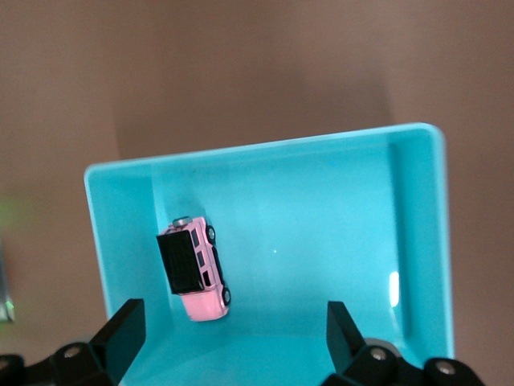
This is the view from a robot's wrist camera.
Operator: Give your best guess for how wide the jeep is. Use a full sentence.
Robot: The jeep is roughly 6.2 cm across.
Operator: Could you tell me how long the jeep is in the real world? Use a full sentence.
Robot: The overall length of the jeep works out to 12.6 cm.
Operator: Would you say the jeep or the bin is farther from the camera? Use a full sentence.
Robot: Of the two, the jeep and the bin, the farther is the jeep.
